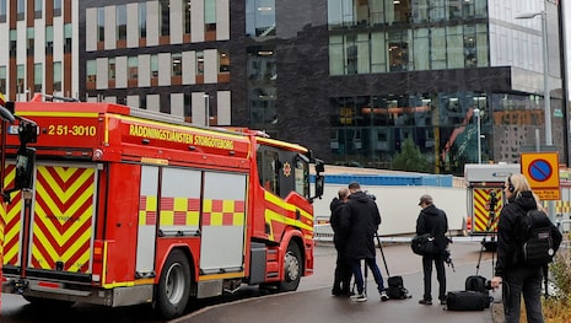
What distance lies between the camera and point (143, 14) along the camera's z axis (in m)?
68.7

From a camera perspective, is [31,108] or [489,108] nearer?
[31,108]

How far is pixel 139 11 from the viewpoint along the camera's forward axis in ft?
226

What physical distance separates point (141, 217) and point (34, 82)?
66.3m

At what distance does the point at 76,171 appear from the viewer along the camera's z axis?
1119 cm

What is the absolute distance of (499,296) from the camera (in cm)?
1447

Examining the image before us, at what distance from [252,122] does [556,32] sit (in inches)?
1032

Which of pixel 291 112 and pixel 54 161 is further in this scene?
pixel 291 112

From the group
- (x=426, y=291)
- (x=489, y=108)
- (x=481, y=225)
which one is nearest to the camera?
(x=426, y=291)

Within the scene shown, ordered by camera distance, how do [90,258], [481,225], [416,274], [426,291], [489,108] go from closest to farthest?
1. [90,258]
2. [426,291]
3. [416,274]
4. [481,225]
5. [489,108]

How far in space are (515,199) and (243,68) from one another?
57.4 meters

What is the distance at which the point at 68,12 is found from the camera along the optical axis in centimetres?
7241

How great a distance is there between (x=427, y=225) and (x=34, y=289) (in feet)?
20.0

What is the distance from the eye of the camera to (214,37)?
216ft

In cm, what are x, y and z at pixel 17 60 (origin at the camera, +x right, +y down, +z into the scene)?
(-2399, -903, 7557)

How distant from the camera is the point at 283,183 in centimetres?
1583

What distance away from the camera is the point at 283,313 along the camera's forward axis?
13.0 m

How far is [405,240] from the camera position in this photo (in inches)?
1249

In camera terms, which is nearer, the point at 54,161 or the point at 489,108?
the point at 54,161

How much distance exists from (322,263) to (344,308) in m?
10.2

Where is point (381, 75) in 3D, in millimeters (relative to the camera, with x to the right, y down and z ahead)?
(7003, -6284, 60797)

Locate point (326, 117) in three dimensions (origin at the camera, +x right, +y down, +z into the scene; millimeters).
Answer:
(3024, -3297, 62180)

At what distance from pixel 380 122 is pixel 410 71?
432 cm
